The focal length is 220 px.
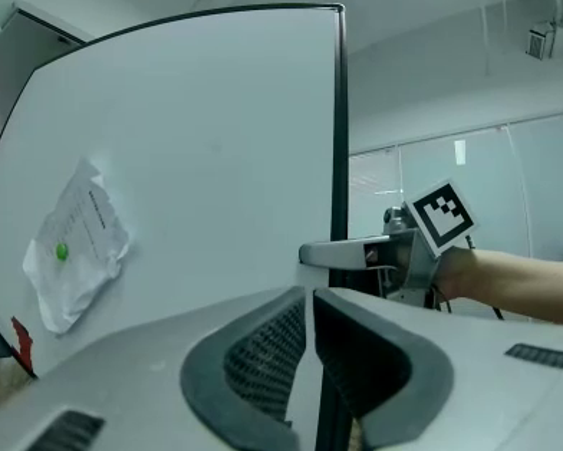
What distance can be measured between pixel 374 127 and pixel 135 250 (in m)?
2.49

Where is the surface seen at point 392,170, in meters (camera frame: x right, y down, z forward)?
(1.158, -0.550, 2.015)

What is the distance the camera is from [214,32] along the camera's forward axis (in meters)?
0.31

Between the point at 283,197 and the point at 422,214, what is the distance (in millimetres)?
162

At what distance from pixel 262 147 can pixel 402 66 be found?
266.2 centimetres

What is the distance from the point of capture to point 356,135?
2266 mm

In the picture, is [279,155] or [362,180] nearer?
[279,155]

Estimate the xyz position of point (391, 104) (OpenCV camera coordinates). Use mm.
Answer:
(1213, -1324, 1953)

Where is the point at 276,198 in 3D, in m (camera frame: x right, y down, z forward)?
(-0.007, -0.033, 0.271)

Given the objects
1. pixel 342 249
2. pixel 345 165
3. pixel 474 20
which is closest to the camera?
pixel 342 249

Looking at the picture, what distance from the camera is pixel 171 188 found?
282mm

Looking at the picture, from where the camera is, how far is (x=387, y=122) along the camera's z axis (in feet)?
6.59

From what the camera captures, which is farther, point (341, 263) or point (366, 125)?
point (366, 125)

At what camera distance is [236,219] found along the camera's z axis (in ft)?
0.89

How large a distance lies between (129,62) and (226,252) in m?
0.44

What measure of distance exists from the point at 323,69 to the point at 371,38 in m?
2.67

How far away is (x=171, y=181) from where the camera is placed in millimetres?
283

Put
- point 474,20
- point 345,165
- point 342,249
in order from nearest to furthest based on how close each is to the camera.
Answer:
point 342,249, point 345,165, point 474,20

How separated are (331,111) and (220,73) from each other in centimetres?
19.4

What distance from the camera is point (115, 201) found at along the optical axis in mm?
290

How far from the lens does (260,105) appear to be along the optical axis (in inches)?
11.13

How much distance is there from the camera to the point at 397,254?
0.20 m

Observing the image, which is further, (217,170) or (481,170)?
(481,170)
